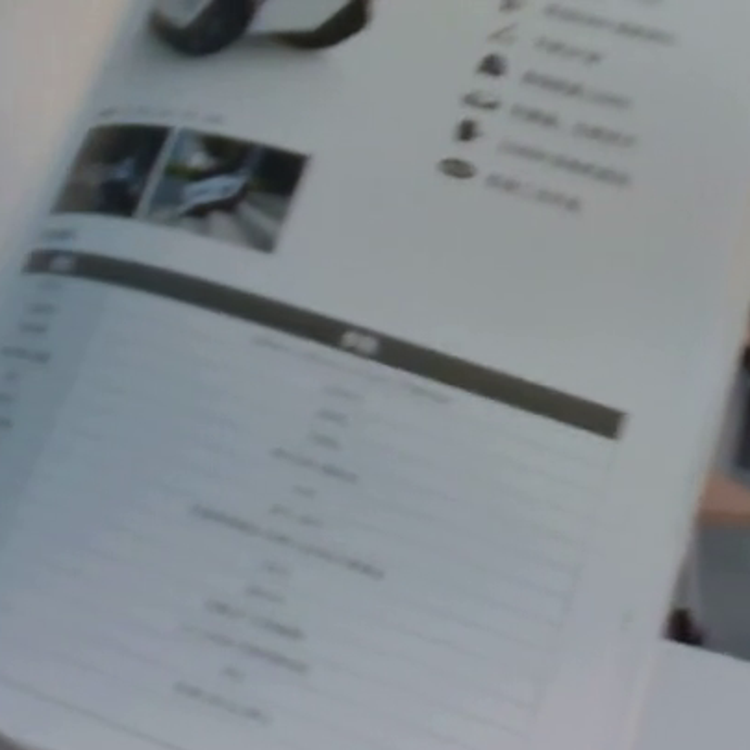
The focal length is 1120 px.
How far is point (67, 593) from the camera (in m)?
0.28
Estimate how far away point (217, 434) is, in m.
0.28
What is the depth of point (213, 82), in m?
0.31
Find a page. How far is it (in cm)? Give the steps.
Location: (347, 365)
Opposite edges: (5, 275), (704, 471)
Apparent span = sqrt((704 - 5)^2 + (471 - 275)^2) = 726 px
Real span: about 19.3 cm
Distance from the camera = focal length * real span / apparent span = 1120 * 19.3 / 726 = 29.8 cm
